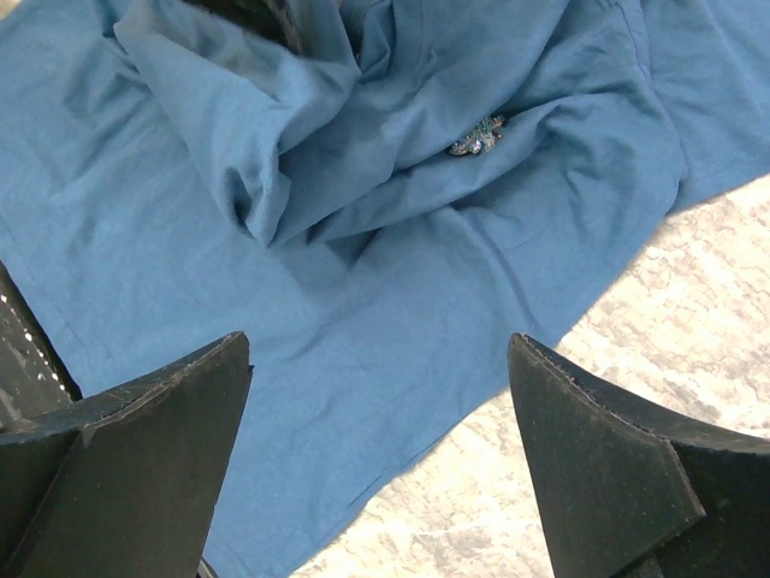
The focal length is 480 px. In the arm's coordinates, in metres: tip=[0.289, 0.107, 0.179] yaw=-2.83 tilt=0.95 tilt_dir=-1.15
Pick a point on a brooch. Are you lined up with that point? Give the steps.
Brooch: pixel (480, 136)
Where the gripper would land, going straight down: (427, 332)
Gap right in the picture: about 0.036 m
Gap up in the picture: about 0.121 m
Picture right, in the arm's axes = (cos(yaw), sin(yaw)) = (cos(-2.83), sin(-2.83)) = (-0.952, -0.307)
Picture up, in the arm's axes = (-sin(yaw), cos(yaw)) = (0.307, -0.952)
Move = gap right * picture right + gap up * picture up = 0.036 * (-0.952, -0.307) + 0.121 * (0.307, -0.952) = (0.003, -0.126) m
Target = tip + move = (0.289, 0.107) + (0.003, -0.126) = (0.292, -0.019) m
Length of the move = sqrt(0.003^2 + (-0.126)^2) = 0.126 m
Lined up (within 0.02 m)? 0.126 >= 0.02, so no
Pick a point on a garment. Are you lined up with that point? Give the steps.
Garment: pixel (361, 300)
Where the gripper would land, going straight down: (427, 332)
Gap right in the picture: about -0.045 m
Gap up in the picture: about 0.021 m
Picture right, in the arm's axes = (cos(yaw), sin(yaw)) = (cos(-2.83), sin(-2.83)) = (-0.952, -0.307)
Picture up, in the arm's axes = (-sin(yaw), cos(yaw)) = (0.307, -0.952)
Move = gap right * picture right + gap up * picture up = -0.045 * (-0.952, -0.307) + 0.021 * (0.307, -0.952) = (0.049, -0.006) m
Target = tip + move = (0.289, 0.107) + (0.049, -0.006) = (0.338, 0.101) m
Length of the move = sqrt(0.049^2 + (-0.006)^2) = 0.049 m
Lined up (within 0.02 m)? 0.049 >= 0.02, so no
